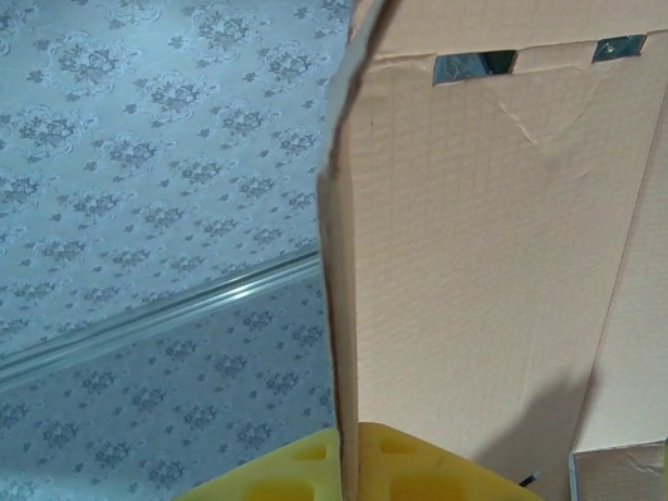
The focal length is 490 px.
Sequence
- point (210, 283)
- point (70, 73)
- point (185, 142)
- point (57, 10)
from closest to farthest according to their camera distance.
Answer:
point (57, 10) < point (70, 73) < point (185, 142) < point (210, 283)

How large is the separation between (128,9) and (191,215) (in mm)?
286

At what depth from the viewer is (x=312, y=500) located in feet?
0.232

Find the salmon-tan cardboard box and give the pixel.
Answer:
(482, 216)

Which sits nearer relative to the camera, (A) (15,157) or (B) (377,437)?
(B) (377,437)

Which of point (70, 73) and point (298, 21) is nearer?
point (70, 73)

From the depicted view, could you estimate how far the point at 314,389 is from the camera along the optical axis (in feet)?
2.435

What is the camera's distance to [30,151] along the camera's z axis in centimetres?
51.2

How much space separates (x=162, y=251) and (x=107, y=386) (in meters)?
0.235

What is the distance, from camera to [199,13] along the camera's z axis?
47.2 cm

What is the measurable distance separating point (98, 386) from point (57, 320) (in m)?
0.117

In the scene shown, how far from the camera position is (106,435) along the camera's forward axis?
713mm

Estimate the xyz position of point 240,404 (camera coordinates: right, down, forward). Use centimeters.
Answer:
(-14.0, 23.2, 73.2)

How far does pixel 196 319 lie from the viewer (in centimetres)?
81.3

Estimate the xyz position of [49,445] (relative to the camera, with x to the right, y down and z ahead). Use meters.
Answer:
(-0.413, 0.283, 0.707)

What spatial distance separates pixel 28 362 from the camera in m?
0.753

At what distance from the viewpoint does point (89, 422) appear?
723 millimetres

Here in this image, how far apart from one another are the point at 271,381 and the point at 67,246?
13.46 inches
